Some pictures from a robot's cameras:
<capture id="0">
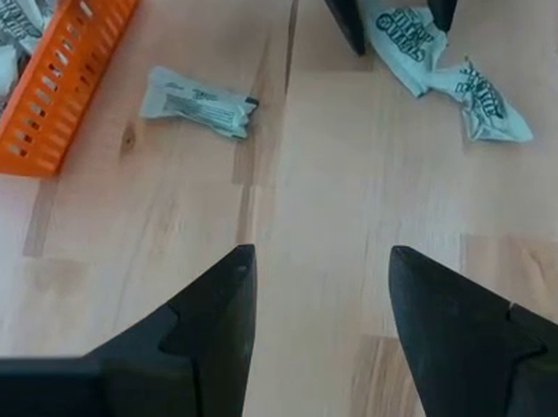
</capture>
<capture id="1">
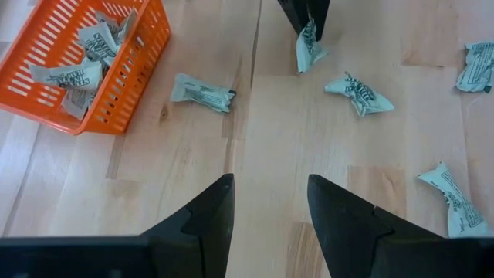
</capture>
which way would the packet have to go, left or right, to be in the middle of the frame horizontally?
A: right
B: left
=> B
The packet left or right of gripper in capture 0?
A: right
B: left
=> B
